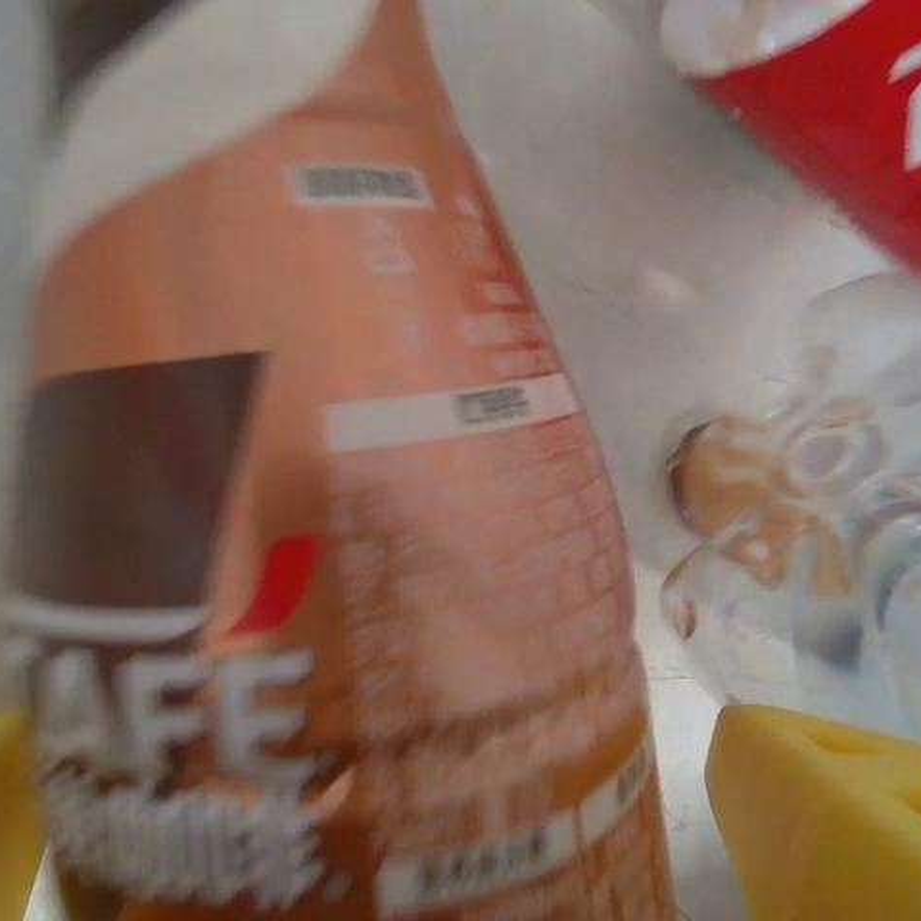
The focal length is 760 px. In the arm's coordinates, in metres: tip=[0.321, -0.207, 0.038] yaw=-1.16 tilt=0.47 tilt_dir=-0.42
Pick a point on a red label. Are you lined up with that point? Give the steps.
Red label: pixel (868, 116)
Going straight down, the gripper lands at: (337, 687)
Error right in the picture ≈ 0.045 m
Error up in the picture ≈ 0.072 m
Picture right, in the arm's axes = (cos(yaw), sin(yaw)) = (cos(-1.16), sin(-1.16)) = (0.399, -0.917)
Picture up, in the arm's axes = (-sin(yaw), cos(yaw)) = (0.917, 0.399)
Move = error right × picture right + error up × picture up = 0.045 × (0.399, -0.917) + 0.072 × (0.917, 0.399) = (0.084, -0.013) m
New position = tip + move = (0.321, -0.207) + (0.084, -0.013) = (0.405, -0.220) m
Length of the move = √(0.084² + (-0.013)²) = 0.085 m
Lined up (within 0.02 m)? 0.085 ≥ 0.02, so no
